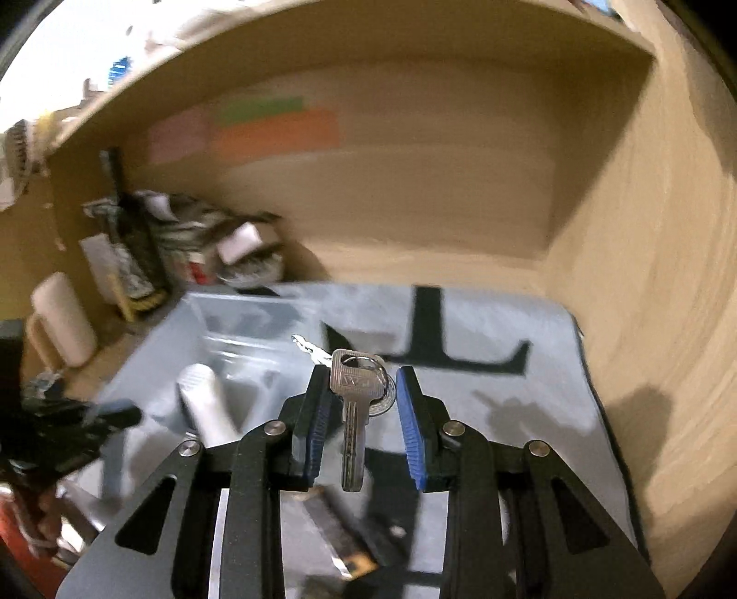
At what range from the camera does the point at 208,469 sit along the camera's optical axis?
0.062 m

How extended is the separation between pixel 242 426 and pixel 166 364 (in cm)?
11.1

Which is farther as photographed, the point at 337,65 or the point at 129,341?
the point at 129,341

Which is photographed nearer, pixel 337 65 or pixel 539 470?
pixel 539 470

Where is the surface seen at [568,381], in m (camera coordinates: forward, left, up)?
(0.239, -0.224, -0.081)

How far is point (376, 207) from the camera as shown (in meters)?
0.403

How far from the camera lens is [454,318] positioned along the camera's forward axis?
346mm

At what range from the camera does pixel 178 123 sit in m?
0.353

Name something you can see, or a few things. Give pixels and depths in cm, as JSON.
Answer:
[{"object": "keys", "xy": [357, 392], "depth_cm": 11.2}, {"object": "mat", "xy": [530, 396], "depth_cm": 23.8}]

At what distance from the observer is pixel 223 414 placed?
21.5cm

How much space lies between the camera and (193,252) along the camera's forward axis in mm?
371

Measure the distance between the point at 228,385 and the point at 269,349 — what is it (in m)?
0.063

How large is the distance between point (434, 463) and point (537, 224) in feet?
1.365

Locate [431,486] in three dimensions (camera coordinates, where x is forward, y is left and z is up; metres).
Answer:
(0.064, -0.019, -0.049)

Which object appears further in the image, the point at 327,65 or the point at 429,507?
the point at 327,65

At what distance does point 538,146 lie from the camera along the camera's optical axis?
294 mm

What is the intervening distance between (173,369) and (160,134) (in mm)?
441

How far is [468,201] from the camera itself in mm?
369
